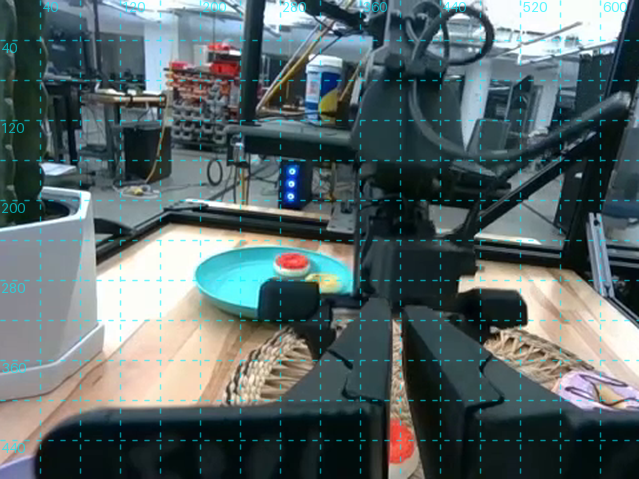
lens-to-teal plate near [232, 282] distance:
46 cm.
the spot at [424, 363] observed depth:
8 cm.
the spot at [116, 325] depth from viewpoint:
37 cm.
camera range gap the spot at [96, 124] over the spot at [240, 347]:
296 cm.
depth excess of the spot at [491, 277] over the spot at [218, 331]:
17 cm.
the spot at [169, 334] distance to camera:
36 cm.
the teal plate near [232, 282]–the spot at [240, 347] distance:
12 cm.
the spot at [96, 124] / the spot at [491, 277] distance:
344 cm.
